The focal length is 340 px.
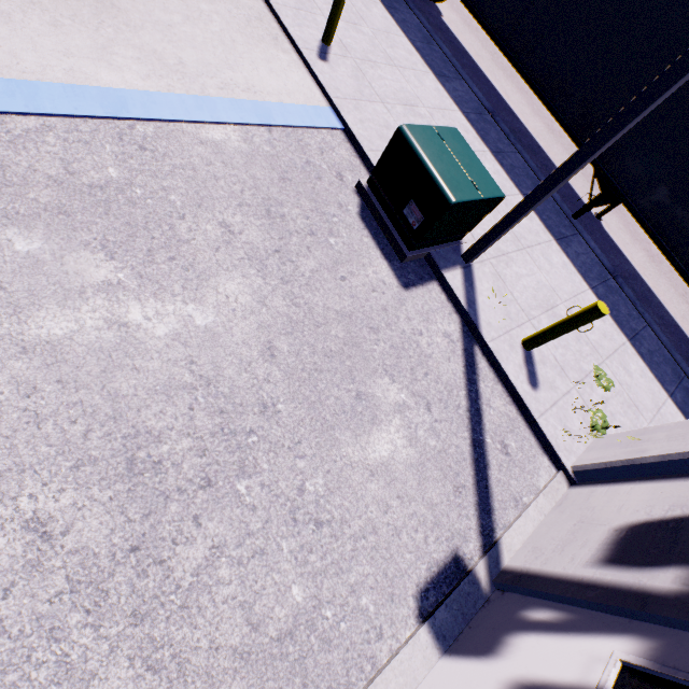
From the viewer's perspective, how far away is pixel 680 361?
740cm

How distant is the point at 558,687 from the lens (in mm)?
2363

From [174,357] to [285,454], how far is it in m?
1.42

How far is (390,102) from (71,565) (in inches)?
325

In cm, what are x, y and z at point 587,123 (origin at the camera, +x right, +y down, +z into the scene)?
(514, -469, 730)

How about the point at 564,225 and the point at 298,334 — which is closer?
the point at 298,334

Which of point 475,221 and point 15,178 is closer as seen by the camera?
point 15,178

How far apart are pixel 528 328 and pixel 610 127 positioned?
2.82 metres

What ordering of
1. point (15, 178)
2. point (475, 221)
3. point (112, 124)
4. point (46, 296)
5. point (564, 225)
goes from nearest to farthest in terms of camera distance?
point (46, 296) → point (15, 178) → point (112, 124) → point (475, 221) → point (564, 225)

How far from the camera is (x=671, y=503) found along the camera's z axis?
11.0 feet

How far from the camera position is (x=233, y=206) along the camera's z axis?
435 centimetres

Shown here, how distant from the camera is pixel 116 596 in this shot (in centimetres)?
247

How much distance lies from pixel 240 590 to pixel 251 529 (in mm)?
437

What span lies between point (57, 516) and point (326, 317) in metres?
3.01

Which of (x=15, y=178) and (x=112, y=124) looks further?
(x=112, y=124)

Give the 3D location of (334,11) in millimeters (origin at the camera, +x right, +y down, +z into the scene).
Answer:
(-187, -6090, 6297)

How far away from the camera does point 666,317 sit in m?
8.77

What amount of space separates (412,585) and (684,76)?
5491 millimetres

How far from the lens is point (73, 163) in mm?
3705

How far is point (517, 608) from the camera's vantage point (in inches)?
127

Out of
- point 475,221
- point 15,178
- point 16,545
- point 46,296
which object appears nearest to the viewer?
point 16,545

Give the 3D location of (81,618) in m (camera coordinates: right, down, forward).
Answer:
(-1.80, 1.87, 2.36)

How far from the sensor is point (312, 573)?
3041 mm
